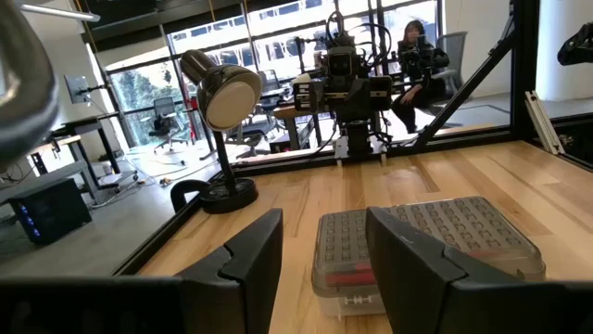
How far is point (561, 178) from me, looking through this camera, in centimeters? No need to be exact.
47 centimeters
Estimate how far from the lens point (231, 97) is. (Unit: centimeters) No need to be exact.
55 centimeters
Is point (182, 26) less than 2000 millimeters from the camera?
No
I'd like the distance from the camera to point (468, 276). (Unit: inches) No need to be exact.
2 inches
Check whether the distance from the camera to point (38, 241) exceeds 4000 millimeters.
No
